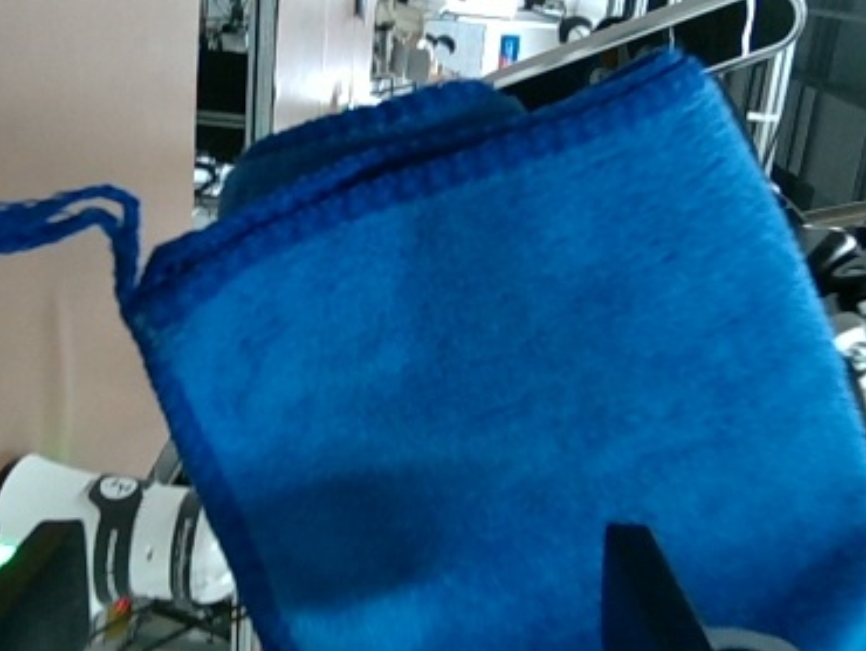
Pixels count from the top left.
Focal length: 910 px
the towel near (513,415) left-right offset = 3.0 cm right
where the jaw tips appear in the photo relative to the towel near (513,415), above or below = below
